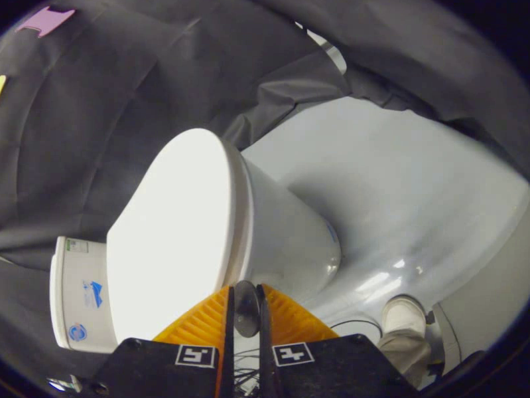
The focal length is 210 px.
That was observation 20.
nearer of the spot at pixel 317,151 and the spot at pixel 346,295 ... the spot at pixel 346,295
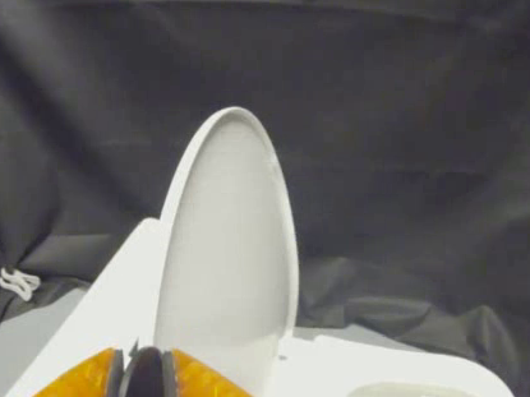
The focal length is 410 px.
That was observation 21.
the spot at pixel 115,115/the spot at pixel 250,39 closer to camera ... the spot at pixel 250,39
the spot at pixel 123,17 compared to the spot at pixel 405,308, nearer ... the spot at pixel 123,17
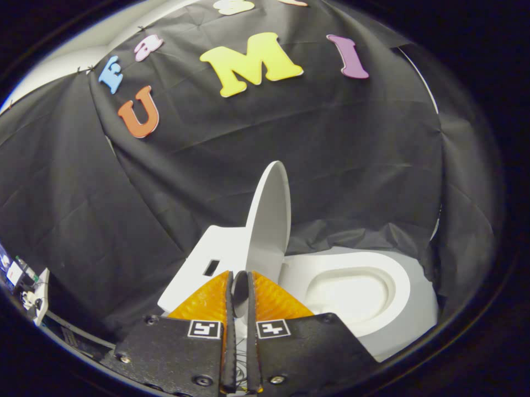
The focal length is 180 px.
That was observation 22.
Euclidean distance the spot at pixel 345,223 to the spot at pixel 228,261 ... 36.7 in
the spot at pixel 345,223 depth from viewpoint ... 43.8 in
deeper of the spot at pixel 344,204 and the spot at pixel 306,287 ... the spot at pixel 344,204
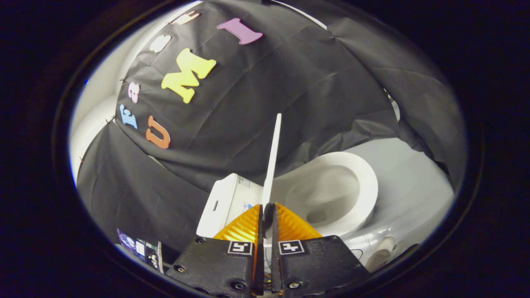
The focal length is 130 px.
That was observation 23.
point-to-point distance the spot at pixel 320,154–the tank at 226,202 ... 37.9 in
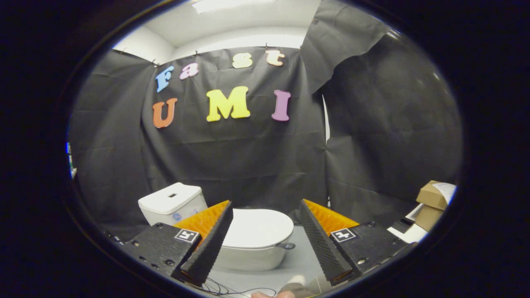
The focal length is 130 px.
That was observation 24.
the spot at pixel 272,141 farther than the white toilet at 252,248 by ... 31.6 in
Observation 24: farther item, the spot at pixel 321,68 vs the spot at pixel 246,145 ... the spot at pixel 246,145
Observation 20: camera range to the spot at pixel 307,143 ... 28.2 in
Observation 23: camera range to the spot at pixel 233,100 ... 32.7 in
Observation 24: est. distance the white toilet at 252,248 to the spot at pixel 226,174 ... 34.8 in
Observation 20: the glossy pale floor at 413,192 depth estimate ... 17.0 in
